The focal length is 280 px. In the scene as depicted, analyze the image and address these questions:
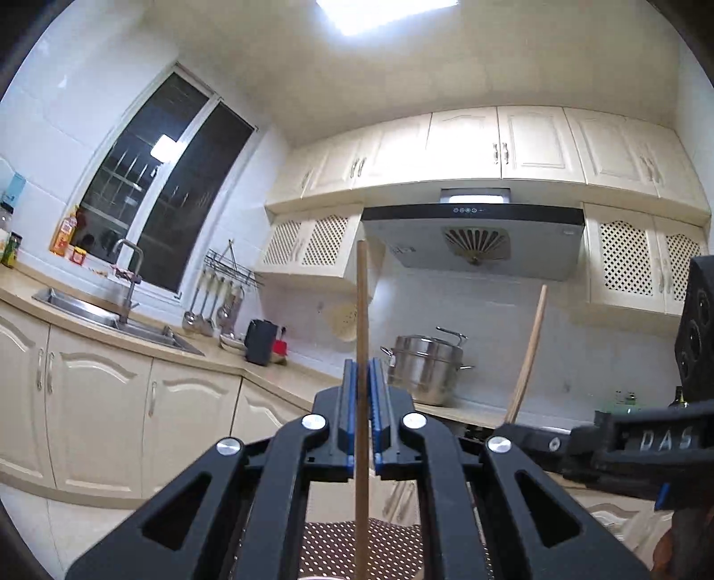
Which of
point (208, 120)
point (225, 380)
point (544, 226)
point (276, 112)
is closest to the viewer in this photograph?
point (544, 226)

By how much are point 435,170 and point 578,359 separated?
3.313 ft

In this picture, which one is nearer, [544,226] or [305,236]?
[544,226]

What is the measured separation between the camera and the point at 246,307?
161.4 cm

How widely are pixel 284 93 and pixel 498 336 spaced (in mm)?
1788

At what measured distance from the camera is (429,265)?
4.381 ft

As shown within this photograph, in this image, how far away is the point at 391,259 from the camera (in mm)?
1501

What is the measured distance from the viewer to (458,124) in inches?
41.62

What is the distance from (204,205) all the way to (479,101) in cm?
161.2

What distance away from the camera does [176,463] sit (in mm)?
746

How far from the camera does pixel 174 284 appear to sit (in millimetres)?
1256

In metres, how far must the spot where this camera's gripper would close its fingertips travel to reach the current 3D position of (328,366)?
1.403

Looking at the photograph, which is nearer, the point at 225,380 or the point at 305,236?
the point at 225,380

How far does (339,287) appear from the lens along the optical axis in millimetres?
1407

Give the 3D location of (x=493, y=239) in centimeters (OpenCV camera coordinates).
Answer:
(52.0, -23.1, 95.6)

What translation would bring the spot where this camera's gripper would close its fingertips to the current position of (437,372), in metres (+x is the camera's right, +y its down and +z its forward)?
(0.265, 0.217, 0.757)

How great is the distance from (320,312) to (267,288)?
0.402 metres

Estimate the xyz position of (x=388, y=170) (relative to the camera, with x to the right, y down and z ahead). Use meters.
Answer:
(0.135, -0.598, 1.173)

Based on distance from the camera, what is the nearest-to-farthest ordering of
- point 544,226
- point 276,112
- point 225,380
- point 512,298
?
point 544,226
point 225,380
point 512,298
point 276,112

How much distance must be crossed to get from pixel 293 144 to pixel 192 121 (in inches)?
30.62

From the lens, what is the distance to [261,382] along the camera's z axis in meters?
0.968

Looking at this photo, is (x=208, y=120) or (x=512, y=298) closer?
(x=512, y=298)

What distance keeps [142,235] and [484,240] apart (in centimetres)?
161.5

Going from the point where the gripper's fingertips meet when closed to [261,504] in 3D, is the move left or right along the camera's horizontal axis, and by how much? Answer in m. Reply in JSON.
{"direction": "left", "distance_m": 0.020}

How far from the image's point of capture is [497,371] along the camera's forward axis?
1047mm

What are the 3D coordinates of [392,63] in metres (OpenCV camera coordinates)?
(0.162, -1.156, 0.972)

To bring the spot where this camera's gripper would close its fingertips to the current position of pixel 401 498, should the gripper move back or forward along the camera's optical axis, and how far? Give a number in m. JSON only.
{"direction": "forward", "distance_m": 0.457}
